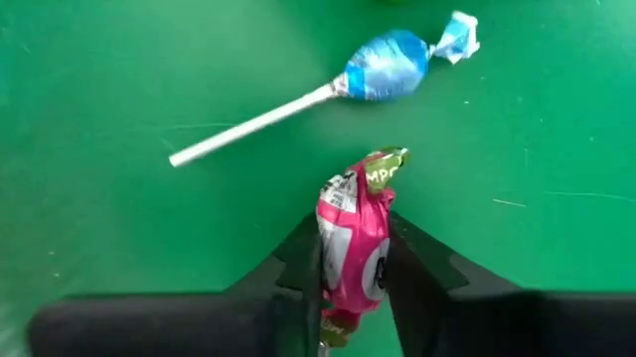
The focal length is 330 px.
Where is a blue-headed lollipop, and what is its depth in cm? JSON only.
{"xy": [383, 75], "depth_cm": 9.0}
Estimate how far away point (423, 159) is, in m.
0.109
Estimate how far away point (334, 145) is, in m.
0.105
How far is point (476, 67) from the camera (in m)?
0.108
